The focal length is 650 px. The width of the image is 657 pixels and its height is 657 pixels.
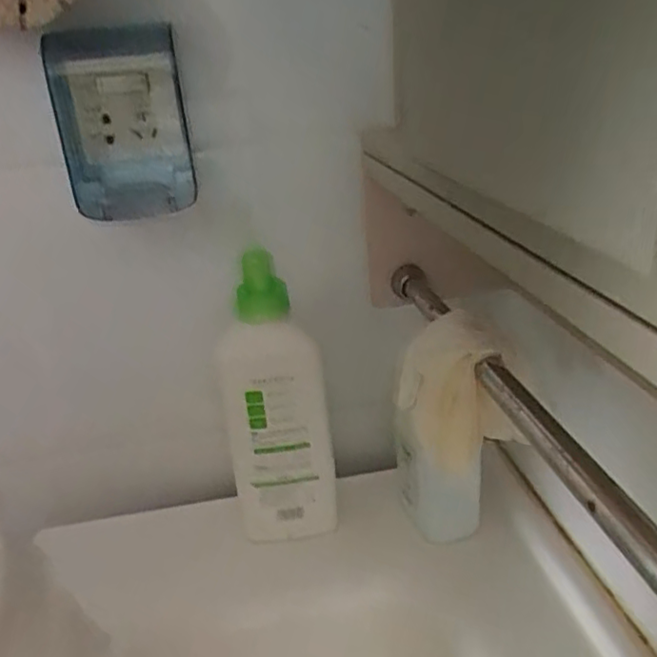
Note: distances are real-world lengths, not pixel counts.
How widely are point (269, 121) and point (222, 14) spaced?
0.097m

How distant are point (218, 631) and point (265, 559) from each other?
0.249ft

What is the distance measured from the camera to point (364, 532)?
641mm

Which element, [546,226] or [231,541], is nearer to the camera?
[546,226]

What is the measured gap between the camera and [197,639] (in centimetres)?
60.3

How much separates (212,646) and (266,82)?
1.680 ft

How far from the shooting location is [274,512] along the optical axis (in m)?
0.635

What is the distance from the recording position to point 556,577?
541mm

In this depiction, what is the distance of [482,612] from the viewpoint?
1.825ft

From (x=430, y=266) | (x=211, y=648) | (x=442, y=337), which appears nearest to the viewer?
(x=442, y=337)

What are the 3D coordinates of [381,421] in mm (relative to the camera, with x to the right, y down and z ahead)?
(58, 101, 710)

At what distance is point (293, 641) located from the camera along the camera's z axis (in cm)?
59.2

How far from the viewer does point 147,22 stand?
0.510 metres

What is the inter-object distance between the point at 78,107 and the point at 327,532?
441 millimetres

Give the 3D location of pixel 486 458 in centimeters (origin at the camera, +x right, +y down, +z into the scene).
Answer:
(15.5, 12.8, 64.0)

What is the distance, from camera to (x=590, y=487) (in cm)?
29.2

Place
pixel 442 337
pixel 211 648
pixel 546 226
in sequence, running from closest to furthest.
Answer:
pixel 546 226
pixel 442 337
pixel 211 648

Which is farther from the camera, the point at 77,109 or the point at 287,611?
the point at 287,611

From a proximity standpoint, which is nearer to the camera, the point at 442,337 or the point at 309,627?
the point at 442,337

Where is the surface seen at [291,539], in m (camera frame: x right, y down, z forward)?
(-0.035, 0.204, 0.629)

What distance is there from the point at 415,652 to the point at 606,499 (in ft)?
1.145

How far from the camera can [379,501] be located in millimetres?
653

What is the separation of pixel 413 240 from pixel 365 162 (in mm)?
74
